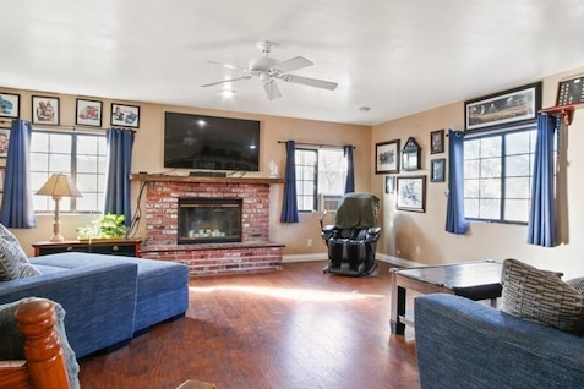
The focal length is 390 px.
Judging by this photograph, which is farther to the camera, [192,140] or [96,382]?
[192,140]

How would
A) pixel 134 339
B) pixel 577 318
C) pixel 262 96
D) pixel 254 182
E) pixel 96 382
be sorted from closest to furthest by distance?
pixel 577 318 → pixel 96 382 → pixel 134 339 → pixel 262 96 → pixel 254 182

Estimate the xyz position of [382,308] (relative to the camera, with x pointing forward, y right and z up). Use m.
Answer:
(3.93, 0.94, -1.18)

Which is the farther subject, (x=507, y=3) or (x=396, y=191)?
(x=396, y=191)

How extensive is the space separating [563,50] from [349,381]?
3.32 metres

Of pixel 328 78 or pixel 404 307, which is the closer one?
pixel 404 307

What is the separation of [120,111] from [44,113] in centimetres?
89

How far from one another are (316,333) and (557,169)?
2984mm

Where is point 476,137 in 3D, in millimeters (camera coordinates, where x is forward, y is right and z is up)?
(4944, 2445, 751)

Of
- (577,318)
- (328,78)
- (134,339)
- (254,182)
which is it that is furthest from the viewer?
(254,182)

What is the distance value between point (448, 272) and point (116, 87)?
4474mm

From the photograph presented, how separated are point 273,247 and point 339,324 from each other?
272cm

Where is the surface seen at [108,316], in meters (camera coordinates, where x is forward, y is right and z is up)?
(2.87, -1.28, -0.86)

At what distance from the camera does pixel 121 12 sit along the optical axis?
2984 millimetres

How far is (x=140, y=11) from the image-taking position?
2.95m

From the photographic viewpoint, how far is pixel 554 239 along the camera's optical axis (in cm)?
377

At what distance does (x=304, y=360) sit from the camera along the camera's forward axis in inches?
108

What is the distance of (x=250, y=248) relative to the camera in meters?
5.98

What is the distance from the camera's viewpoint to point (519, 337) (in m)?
1.46

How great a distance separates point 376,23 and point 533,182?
249cm

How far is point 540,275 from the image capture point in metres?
1.51

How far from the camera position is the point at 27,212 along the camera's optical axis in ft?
17.3

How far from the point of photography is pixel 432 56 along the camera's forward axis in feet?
11.7
